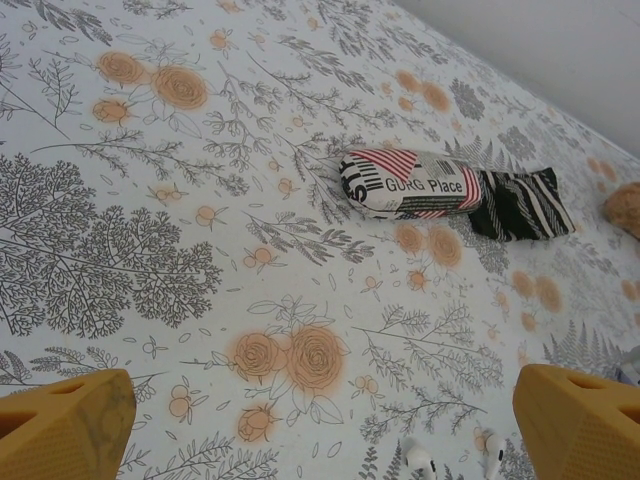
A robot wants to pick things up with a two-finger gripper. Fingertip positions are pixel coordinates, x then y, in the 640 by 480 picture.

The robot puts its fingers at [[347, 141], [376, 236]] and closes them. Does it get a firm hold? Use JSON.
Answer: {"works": false, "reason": "off_balance"}

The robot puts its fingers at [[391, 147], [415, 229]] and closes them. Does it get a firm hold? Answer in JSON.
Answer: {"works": true}

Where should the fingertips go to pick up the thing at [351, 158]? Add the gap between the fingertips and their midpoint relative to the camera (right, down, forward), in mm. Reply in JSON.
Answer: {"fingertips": [[394, 146], [422, 229]], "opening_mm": 85, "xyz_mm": [85, -49, 361]}

